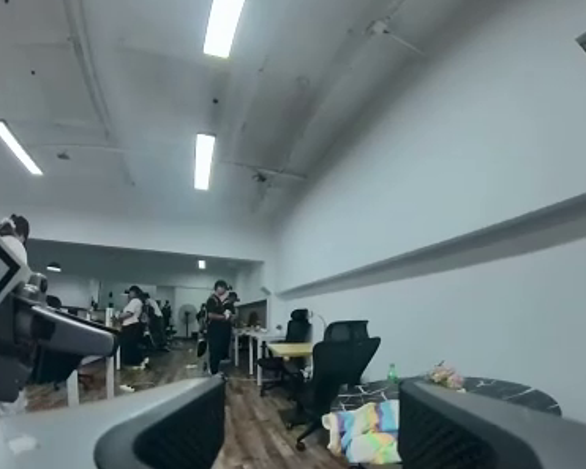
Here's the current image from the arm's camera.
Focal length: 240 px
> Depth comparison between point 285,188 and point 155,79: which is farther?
Point 285,188
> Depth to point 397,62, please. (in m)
About 1.76 metres
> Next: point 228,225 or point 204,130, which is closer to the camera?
Point 204,130
